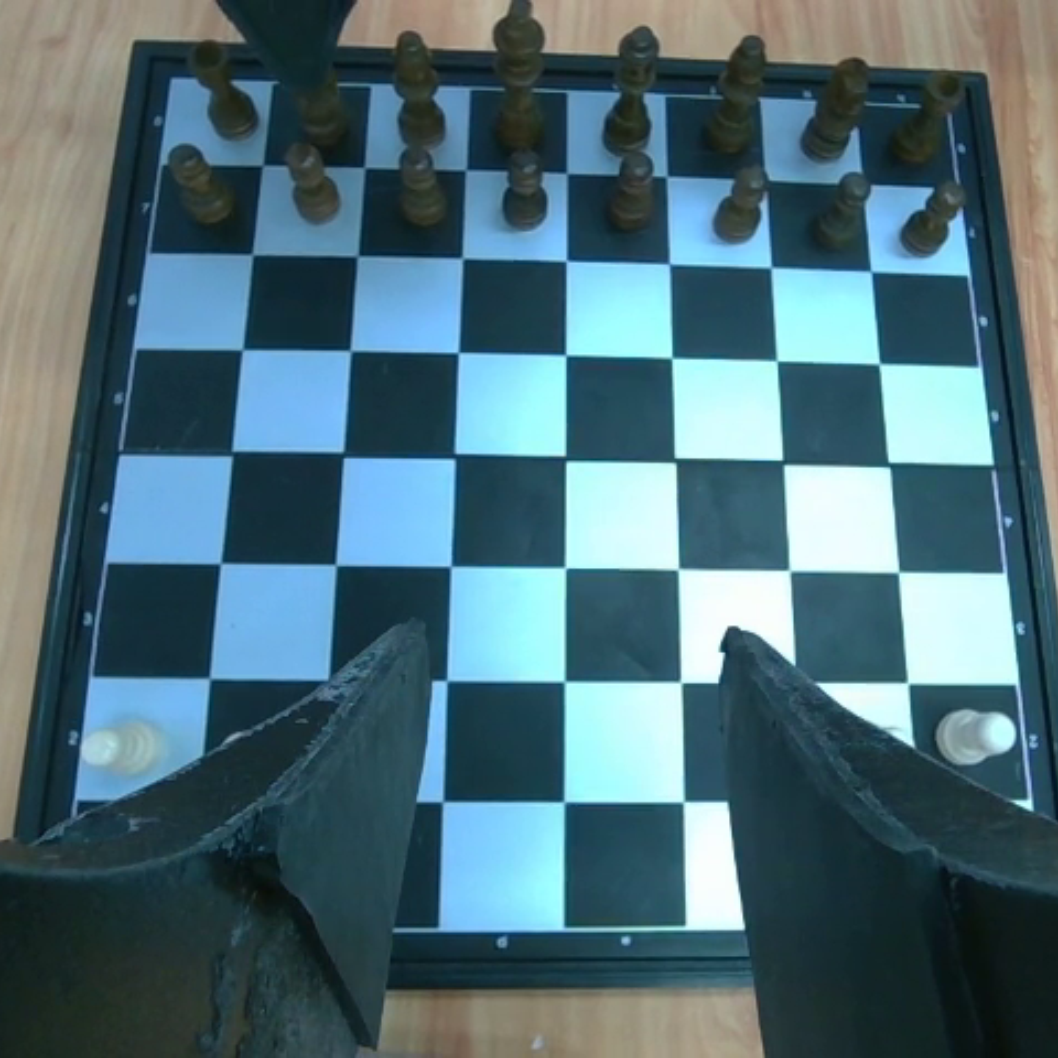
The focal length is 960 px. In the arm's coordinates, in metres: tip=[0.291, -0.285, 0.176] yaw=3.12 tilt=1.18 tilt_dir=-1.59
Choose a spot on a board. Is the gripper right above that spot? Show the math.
Board: pixel (569, 439)
Spot straight below the gripper: (577, 732)
Error right in the image: about -0.004 m
Error up in the image: about 0.093 m
Image right, in the arm's axes = (cos(yaw), sin(yaw)) = (cos(3.12), sin(3.12)) = (-1.000, 0.022)
Image up, in the arm's axes = (-sin(yaw), cos(yaw)) = (-0.022, -1.000)
Move = error right * image right + error up * image up = -0.004 * (-1.000, 0.022) + 0.093 * (-0.022, -1.000) = (0.002, -0.093) m
Goal = tip + move = (0.291, -0.285) + (0.002, -0.093) = (0.293, -0.378) m
Distance to move = sqrt(0.002^2 + (-0.093)^2) = 0.093 m
Lined up (within 0.02 m)? 0.093 >= 0.02, so no
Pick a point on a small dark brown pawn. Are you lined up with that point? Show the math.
Small dark brown pawn: pixel (843, 221)
Spot straight below the gripper: (577, 732)
Error right in the image: about 0.089 m
Error up in the image: about 0.173 m
Image right, in the arm's axes = (cos(yaw), sin(yaw)) = (cos(3.12), sin(3.12)) = (-1.000, 0.022)
Image up, in the arm's axes = (-sin(yaw), cos(yaw)) = (-0.022, -1.000)
Move = error right * image right + error up * image up = 0.089 * (-1.000, 0.022) + 0.173 * (-0.022, -1.000) = (-0.093, -0.171) m
Goal = tip + move = (0.291, -0.285) + (-0.093, -0.171) = (0.198, -0.456) m
Distance to move = sqrt((-0.093)^2 + (-0.171)^2) = 0.195 m
Lined up (within 0.02 m)? 0.195 >= 0.02, so no
